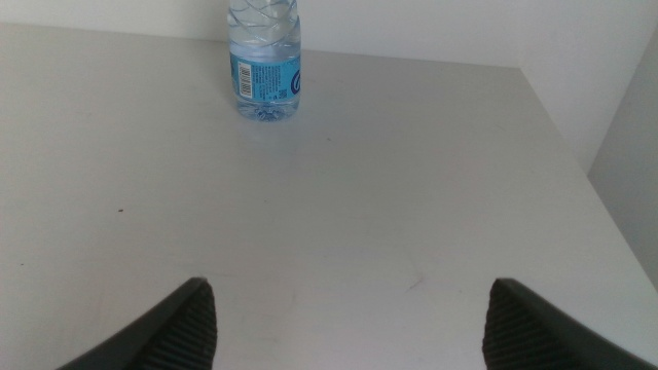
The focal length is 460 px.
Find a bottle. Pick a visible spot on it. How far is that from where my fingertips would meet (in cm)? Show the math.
Where the fingertips would meet: at (350, 312), depth: about 11.9 cm
Bottle: at (263, 20), depth: about 40.6 cm
Ahead = object depth - fingertip depth = 40.6 - 11.9 = 28.7 cm
Right of the fingertips: about -5.8 cm
Down from the fingertips: about -17.8 cm
Total distance = sqrt(ahead^2 + right^2 + down^2) = sqrt(28.7^2 + (-5.8)^2 + (-17.8)^2) = 34.3 cm
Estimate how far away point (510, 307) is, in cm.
10.3
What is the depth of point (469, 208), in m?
0.370
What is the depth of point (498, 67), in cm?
63.1
